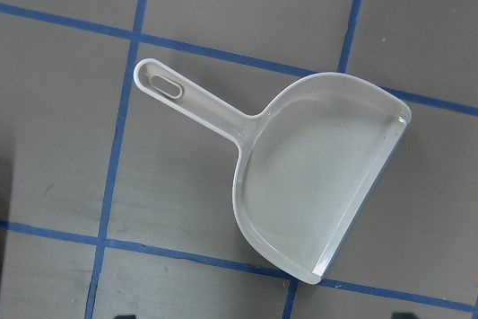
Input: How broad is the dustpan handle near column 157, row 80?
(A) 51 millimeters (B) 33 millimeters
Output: B
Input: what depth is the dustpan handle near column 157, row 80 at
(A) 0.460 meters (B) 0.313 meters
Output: A
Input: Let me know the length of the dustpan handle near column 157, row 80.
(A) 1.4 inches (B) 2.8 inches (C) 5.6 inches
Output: C
